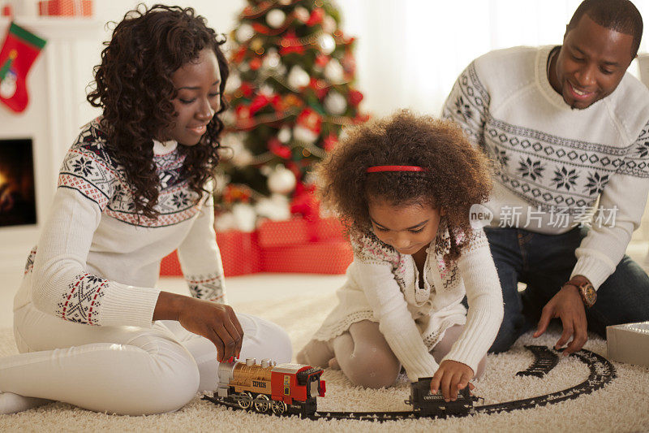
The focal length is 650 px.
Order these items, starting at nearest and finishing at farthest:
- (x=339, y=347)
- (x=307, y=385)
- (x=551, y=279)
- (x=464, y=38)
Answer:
(x=307, y=385) → (x=339, y=347) → (x=551, y=279) → (x=464, y=38)

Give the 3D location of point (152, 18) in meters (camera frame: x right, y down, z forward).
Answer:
(-0.32, -0.36, 1.20)

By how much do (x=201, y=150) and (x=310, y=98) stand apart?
6.40ft

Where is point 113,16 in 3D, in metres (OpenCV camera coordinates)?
(-1.20, -1.14, 3.71)

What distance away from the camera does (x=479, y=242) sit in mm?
1222

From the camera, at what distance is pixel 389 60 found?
12.6 feet

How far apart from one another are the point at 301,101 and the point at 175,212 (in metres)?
2.03

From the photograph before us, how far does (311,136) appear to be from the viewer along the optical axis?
3.22 metres

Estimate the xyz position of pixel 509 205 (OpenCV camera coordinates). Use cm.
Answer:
(45, -3, 158)

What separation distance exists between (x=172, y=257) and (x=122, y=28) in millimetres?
1992

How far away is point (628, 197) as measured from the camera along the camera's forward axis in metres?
1.52

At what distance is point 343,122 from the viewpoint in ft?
10.9

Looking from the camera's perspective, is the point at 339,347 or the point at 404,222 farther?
the point at 339,347

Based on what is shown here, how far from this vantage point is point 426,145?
114cm

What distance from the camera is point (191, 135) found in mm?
1234

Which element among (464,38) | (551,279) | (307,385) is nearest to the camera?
(307,385)

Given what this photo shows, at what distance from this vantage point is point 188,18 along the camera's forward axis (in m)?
1.24

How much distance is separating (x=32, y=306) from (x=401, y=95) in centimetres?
285

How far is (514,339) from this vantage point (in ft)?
5.10

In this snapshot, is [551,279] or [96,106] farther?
[551,279]

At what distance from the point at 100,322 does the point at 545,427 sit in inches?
28.5

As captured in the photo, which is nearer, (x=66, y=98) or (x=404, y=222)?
(x=404, y=222)

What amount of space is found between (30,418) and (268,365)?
41cm
